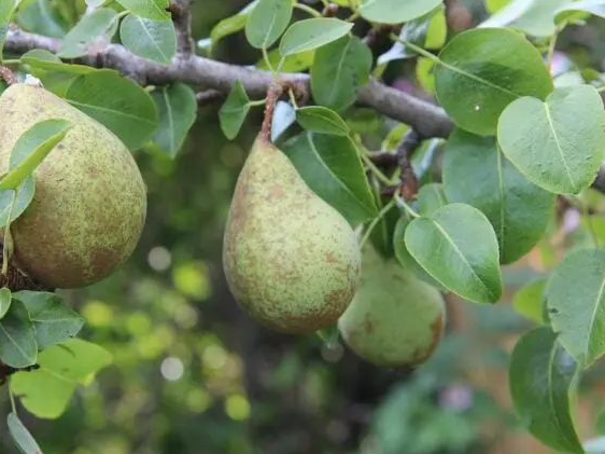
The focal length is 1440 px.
Query: i need the depth for point column 270, row 229
(in centimeters) Just the number.
Result: 67.2
Query: Camera distance of the pear at column 69, row 193? (in centimeters) Just the number.
Result: 58.9
Query: In this picture, how far from the camera is point column 334, row 235? (in centimeters) Just the number.
Result: 66.8
Query: Camera-to-point column 492, row 39 range? (in centimeters) Just the number.
Result: 69.2
Query: Q: distance between point column 334, row 235 and the pear at column 69, row 193? (in centimeters) Just the number.
Result: 14.2
Query: I want to know how far point column 444, row 257 is from the camera. (in centimeters) Just the number.
Result: 63.9
Query: For the log: distance between point column 444, row 257 and point column 492, row 39? (in centimeters) Just the number.
Result: 11.8
